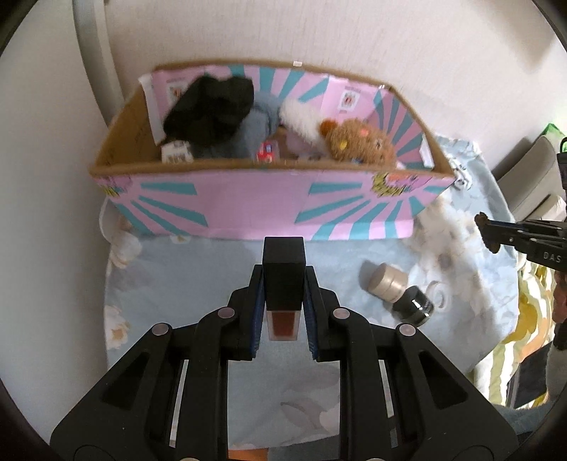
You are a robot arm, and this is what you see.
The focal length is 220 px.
<question>So how far away from us is the surface at 416,205 in this picture?
A. 22.0 cm
B. 5.8 cm
C. 11.3 cm</question>
<answer>A. 22.0 cm</answer>
<question>How far is the surface at 326,231 from where the picture was taken?
A. 40.2 cm
B. 24.7 cm</question>
<answer>B. 24.7 cm</answer>
<question>What's the camera depth reading for the surface at 288,228?
A. 24.0 cm
B. 46.2 cm</question>
<answer>A. 24.0 cm</answer>
<question>I'd like the distance from the camera to the surface at 237,379.
A. 17.6 cm
B. 60.4 cm
C. 32.6 cm
D. 9.5 cm</question>
<answer>A. 17.6 cm</answer>
<question>depth from camera for the surface at 129,312
A. 27.6 cm
B. 18.4 cm
C. 12.3 cm</question>
<answer>B. 18.4 cm</answer>
<question>If you measured from the camera, would the surface at 241,97 or the surface at 432,189 be closer?
A. the surface at 432,189
B. the surface at 241,97</question>
<answer>B. the surface at 241,97</answer>
